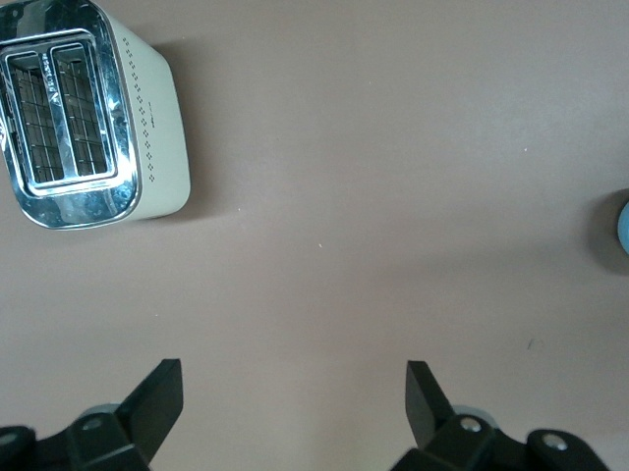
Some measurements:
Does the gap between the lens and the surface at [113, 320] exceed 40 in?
Nope.

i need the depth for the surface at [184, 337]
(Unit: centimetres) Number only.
62.9

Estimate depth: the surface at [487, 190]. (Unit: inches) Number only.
22.7

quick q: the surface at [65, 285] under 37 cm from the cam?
Nope.

